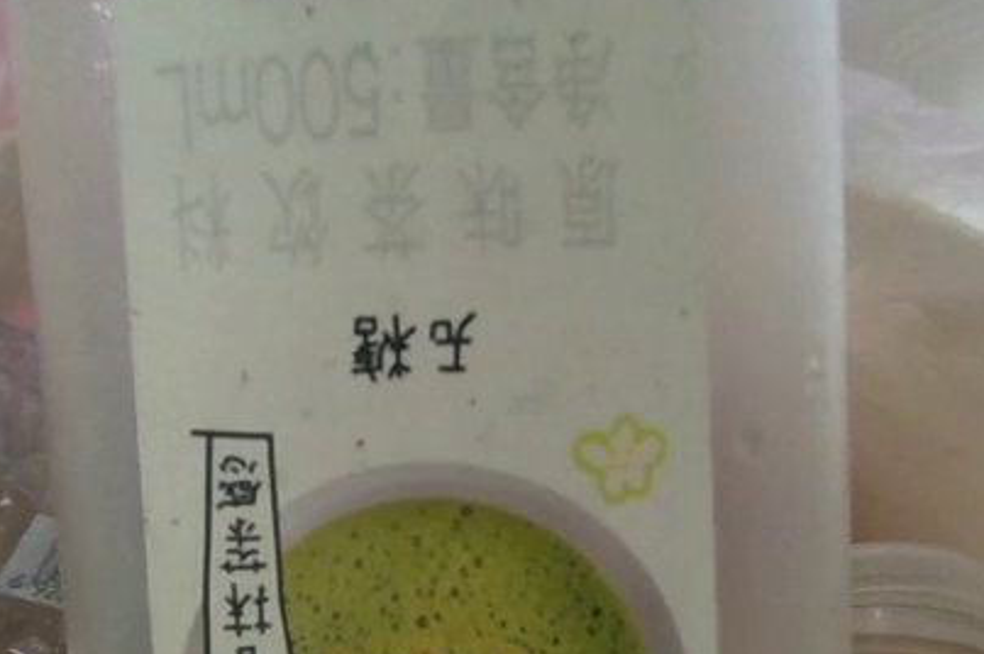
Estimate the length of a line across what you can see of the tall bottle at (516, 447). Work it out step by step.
Physical size ≈ 5.0 cm
Edges: (55, 458), (844, 440)
Size in the image = √((844 − 55)² + (458 − 440)²) = 789 px
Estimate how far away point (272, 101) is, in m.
0.05
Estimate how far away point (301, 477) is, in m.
0.06
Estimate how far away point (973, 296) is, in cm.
13.8
